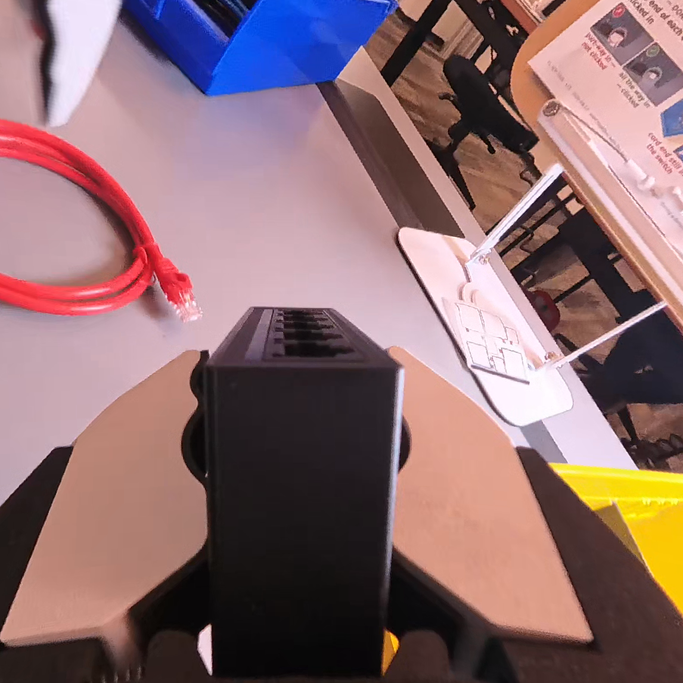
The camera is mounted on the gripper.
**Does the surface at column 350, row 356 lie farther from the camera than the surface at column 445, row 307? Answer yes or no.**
No

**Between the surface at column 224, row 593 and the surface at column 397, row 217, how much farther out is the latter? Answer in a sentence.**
Depth difference is 0.469 m.

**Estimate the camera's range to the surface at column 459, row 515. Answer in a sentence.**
I'd say 0.078 m.

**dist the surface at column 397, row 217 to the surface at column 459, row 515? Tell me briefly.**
Roughly 0.477 m.

